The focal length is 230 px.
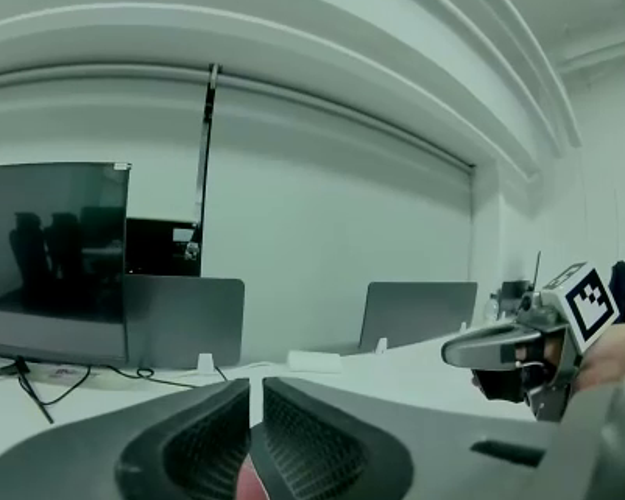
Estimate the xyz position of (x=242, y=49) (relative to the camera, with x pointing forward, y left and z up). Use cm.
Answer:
(67.5, 20.5, 72.2)

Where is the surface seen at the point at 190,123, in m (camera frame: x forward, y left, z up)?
(0.741, 0.426, 0.482)

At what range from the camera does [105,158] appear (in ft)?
1.937

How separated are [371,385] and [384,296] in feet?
1.002

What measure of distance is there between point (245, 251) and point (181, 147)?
457 millimetres

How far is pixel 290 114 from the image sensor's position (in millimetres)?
931

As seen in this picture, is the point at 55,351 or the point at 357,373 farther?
the point at 357,373

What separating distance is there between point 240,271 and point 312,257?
1.005 ft

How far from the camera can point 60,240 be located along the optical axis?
24.8 centimetres

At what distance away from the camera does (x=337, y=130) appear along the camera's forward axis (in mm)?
1045

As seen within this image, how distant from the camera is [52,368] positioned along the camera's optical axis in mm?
303

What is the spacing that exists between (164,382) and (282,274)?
583 mm

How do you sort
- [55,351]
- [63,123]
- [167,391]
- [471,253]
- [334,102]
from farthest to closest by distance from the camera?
[471,253]
[334,102]
[63,123]
[167,391]
[55,351]

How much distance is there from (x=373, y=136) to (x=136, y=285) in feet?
3.946

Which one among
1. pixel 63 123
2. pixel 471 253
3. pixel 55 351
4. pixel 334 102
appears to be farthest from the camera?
pixel 471 253

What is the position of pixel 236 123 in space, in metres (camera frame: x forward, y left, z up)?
(0.818, 0.272, 0.493)

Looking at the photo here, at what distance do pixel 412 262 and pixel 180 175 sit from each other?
1.204 metres

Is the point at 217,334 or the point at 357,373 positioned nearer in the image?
the point at 217,334

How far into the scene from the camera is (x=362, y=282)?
3.692ft

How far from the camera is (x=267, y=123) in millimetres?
880

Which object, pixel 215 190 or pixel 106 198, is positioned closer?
pixel 106 198

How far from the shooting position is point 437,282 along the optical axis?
96.1 centimetres

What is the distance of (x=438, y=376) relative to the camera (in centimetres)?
65.5
